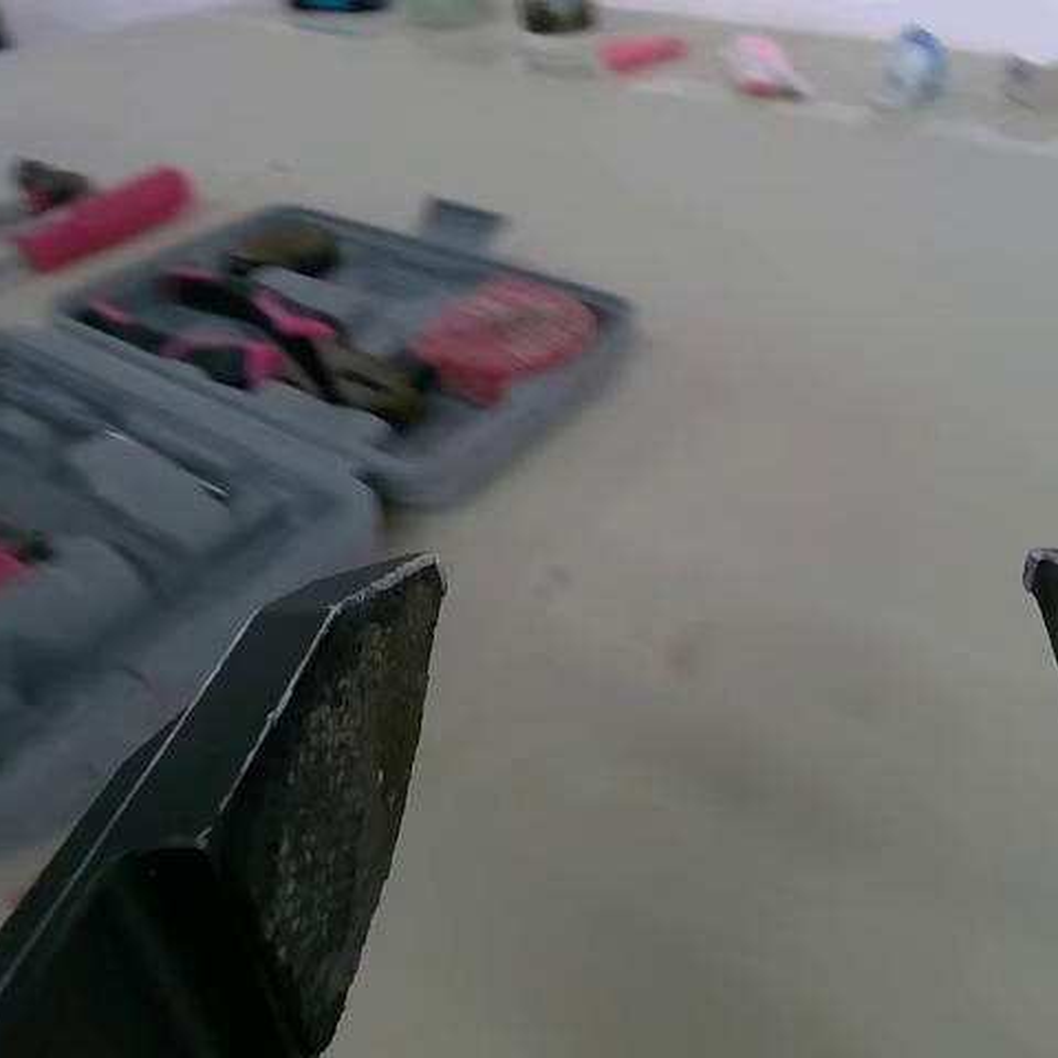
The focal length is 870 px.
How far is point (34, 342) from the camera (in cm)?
29.9
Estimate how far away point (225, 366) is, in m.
0.287
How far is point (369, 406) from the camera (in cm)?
27.3
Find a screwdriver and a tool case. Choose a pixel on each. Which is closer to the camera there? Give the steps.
Screwdriver: pixel (106, 219), depth ≈ 39.6 cm
Tool case: pixel (190, 497), depth ≈ 24.2 cm
Compare the depths: 24.2 < 39.6
Closer to the camera: tool case
